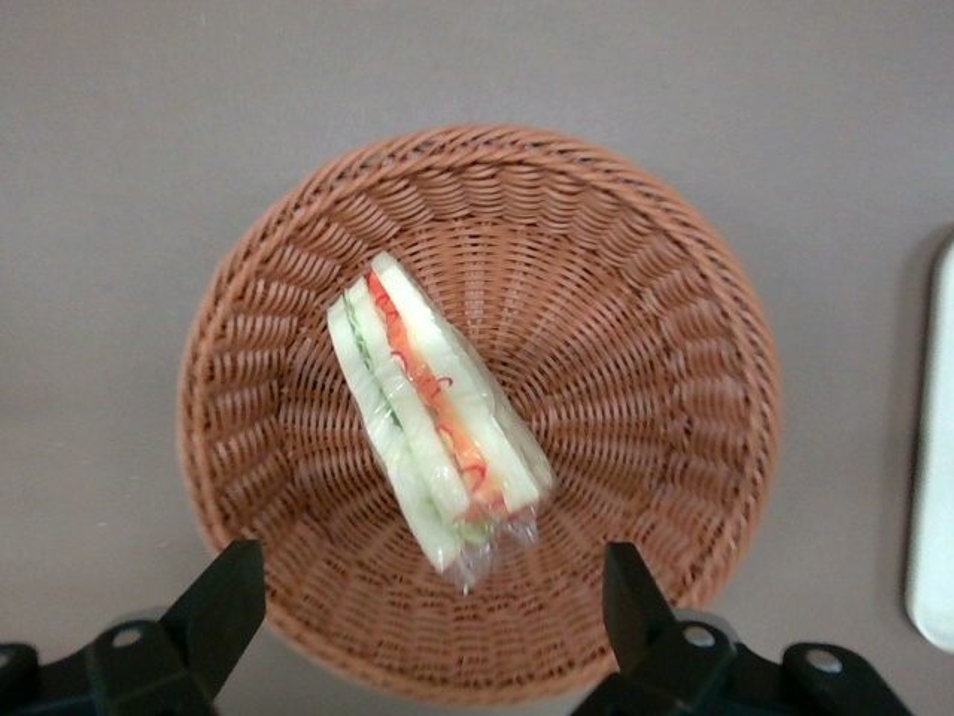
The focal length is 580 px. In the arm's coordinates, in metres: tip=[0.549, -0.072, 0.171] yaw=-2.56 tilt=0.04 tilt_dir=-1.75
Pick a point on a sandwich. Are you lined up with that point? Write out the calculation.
Sandwich: pixel (431, 416)
Where the gripper would land: (443, 493)
Offset right in the image ≈ -0.005 m
Offset up in the image ≈ 0.024 m
Image right, in the arm's axes = (cos(yaw), sin(yaw)) = (cos(-2.56), sin(-2.56)) = (-0.836, -0.549)
Image up, in the arm's axes = (-sin(yaw), cos(yaw)) = (0.549, -0.836)
Move = offset right × image right + offset up × image up = -0.005 × (-0.836, -0.549) + 0.024 × (0.549, -0.836) = (0.017, -0.017) m
Target = tip + move = (0.549, -0.072) + (0.017, -0.017) = (0.566, -0.089) m
Length of the move = √(0.017² + (-0.017)²) = 0.024 m
Lined up (within 0.02 m)? 0.024 ≥ 0.02, so no
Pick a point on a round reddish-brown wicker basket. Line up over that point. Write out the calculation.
Round reddish-brown wicker basket: pixel (655, 299)
Where the gripper would land: (443, 493)
Offset right in the image ≈ 0.109 m
Offset up in the image ≈ 0.066 m
Image right, in the arm's axes = (cos(yaw), sin(yaw)) = (cos(-2.56), sin(-2.56)) = (-0.836, -0.549)
Image up, in the arm's axes = (-sin(yaw), cos(yaw)) = (0.549, -0.836)
Move = offset right × image right + offset up × image up = 0.109 × (-0.836, -0.549) + 0.066 × (0.549, -0.836) = (-0.055, -0.115) m
Target = tip + move = (0.549, -0.072) + (-0.055, -0.115) = (0.494, -0.187) m
Length of the move = √((-0.055)² + (-0.115)²) = 0.127 m
Lined up before moving (within 0.02 m)? 0.127 ≥ 0.02, so no
